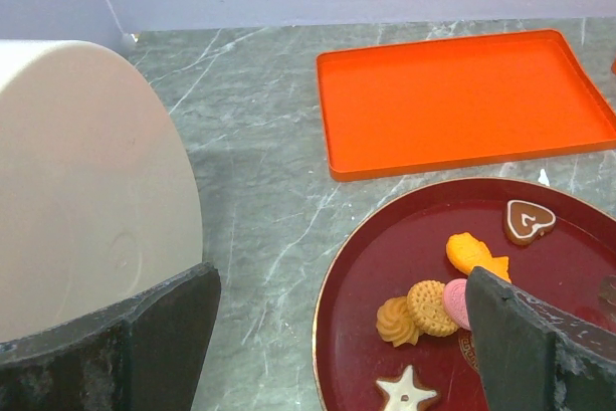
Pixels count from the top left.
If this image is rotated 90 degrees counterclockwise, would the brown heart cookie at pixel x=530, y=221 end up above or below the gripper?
above
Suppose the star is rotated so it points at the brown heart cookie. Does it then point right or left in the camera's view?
right
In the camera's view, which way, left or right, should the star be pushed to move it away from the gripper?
right
